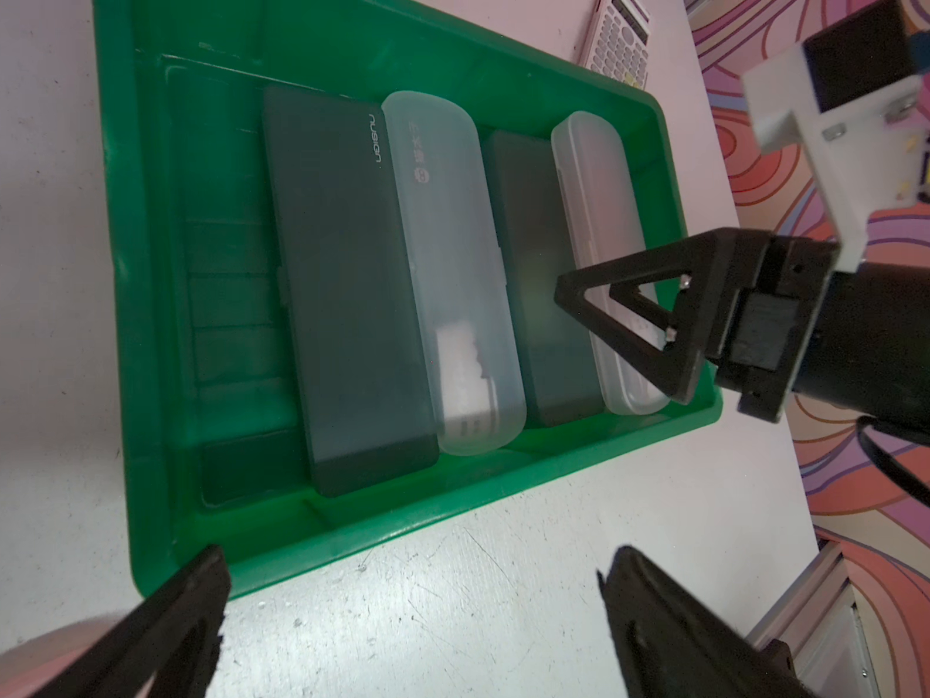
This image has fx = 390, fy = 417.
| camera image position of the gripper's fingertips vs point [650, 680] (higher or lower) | higher |
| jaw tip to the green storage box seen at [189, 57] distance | 9.8 inches |
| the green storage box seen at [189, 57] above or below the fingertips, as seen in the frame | above |
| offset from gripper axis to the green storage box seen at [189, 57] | left 4.6 inches, then up 4.8 inches |
